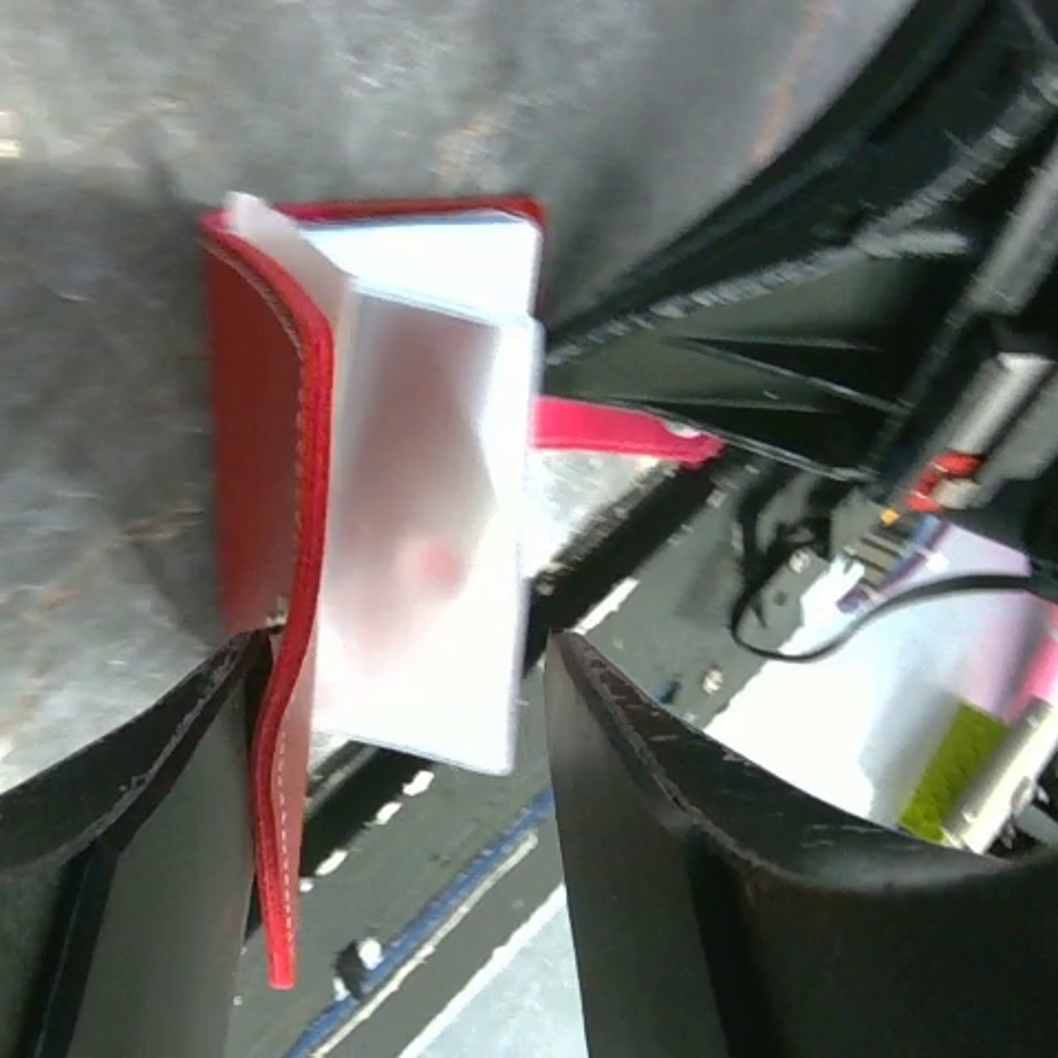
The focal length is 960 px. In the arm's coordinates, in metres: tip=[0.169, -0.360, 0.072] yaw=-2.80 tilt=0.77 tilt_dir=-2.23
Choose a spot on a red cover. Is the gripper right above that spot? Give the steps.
Red cover: pixel (252, 406)
Spot straight below the gripper: (245, 533)
Gap right in the image: about 0.001 m
Gap up in the image: about 0.026 m
Image right, in the arm's axes = (cos(yaw), sin(yaw)) = (cos(-2.80), sin(-2.80)) = (-0.942, -0.335)
Image up, in the arm's axes = (-sin(yaw), cos(yaw)) = (0.335, -0.942)
Move = gap right * image right + gap up * image up = 0.001 * (-0.942, -0.335) + 0.026 * (0.335, -0.942) = (0.008, -0.025) m
New position = tip + move = (0.169, -0.360) + (0.008, -0.025) = (0.177, -0.385) m
Length of the move = sqrt(0.008^2 + (-0.025)^2) = 0.026 m
Lined up (within 0.02 m)? 0.026 >= 0.02, so no
